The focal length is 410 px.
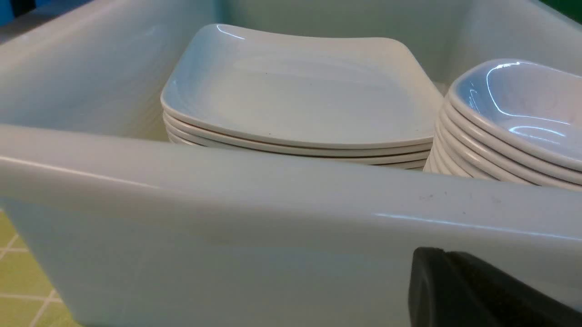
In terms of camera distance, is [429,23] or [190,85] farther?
[429,23]

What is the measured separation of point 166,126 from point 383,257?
0.21 meters

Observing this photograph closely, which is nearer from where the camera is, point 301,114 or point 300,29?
point 301,114

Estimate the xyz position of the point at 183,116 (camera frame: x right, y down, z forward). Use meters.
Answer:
(-0.074, -0.035, 0.278)

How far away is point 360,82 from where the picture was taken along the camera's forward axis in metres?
0.39

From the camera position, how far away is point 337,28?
552 millimetres

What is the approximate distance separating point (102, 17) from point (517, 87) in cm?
28.1

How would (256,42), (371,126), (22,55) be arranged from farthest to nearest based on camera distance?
(256,42)
(371,126)
(22,55)

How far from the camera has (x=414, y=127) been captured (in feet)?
1.05

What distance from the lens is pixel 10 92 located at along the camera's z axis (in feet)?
0.69

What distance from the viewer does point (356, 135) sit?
307mm

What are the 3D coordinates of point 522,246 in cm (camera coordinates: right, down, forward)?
(6.7, 2.3, 12.0)

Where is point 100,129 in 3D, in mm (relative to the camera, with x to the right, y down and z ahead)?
(-130, -26, 279)

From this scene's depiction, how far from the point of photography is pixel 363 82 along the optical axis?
0.39 m

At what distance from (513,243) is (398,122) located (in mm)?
217

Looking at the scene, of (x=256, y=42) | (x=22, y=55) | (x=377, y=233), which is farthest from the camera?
(x=256, y=42)

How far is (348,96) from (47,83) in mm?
229

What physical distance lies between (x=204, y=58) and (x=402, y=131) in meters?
0.20

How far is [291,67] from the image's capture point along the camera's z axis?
1.328 ft

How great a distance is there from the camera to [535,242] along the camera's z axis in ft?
0.39

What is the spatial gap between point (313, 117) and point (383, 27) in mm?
285

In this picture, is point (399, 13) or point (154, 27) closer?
point (154, 27)

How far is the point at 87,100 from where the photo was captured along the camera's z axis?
0.883 feet
